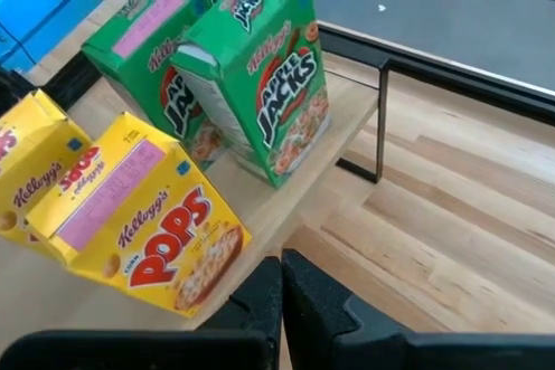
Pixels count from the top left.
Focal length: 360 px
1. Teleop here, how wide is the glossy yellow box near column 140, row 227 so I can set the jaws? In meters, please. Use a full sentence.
The span of the glossy yellow box near column 140, row 227 from edge to edge is 0.071 meters.
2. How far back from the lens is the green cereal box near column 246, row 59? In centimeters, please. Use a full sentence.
The green cereal box near column 246, row 59 lies at roughly 18.3 centimeters from the camera.
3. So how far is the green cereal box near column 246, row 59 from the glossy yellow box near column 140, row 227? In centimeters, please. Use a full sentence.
The direct distance between the green cereal box near column 246, row 59 and the glossy yellow box near column 140, row 227 works out to 9.8 centimeters.
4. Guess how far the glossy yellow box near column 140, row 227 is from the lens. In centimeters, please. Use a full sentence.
The glossy yellow box near column 140, row 227 appears at a camera distance of 17.2 centimeters.
